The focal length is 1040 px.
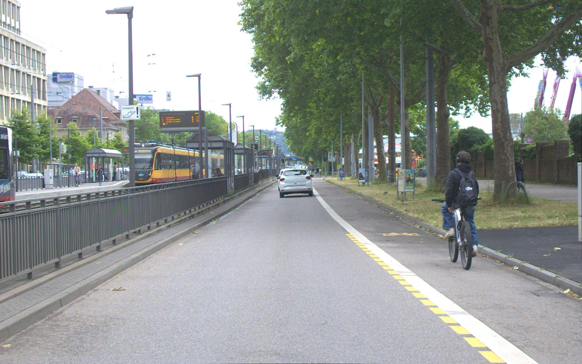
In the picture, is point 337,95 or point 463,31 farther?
point 337,95

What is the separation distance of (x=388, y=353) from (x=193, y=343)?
177 centimetres

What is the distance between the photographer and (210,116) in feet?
120

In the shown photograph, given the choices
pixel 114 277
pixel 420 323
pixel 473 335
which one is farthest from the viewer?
pixel 114 277

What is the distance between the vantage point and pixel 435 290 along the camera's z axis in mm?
13746

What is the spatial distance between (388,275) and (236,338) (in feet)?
21.2

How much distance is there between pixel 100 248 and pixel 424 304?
6035mm

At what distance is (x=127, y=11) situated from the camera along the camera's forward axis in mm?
21196

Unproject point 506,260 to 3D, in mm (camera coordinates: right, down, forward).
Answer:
(3684, 1376, 17623)

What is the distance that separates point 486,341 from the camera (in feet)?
31.1

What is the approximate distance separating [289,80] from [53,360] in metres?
50.7

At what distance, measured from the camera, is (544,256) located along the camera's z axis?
17550 millimetres

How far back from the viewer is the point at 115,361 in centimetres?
835

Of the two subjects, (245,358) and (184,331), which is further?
(184,331)

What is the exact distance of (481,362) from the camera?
838 centimetres

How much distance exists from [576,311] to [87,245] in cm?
701

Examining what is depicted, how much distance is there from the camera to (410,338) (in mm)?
9706

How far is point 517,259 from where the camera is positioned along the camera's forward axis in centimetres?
1720

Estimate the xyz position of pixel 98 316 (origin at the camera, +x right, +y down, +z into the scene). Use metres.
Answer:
(-2.00, 1.44, 10.89)

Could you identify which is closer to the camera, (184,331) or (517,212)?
(184,331)

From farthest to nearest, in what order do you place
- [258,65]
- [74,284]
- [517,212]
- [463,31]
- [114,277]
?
[258,65] → [463,31] → [517,212] → [114,277] → [74,284]

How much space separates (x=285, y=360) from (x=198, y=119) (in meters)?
30.3

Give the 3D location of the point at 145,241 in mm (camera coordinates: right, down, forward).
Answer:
(-2720, 1182, 19605)
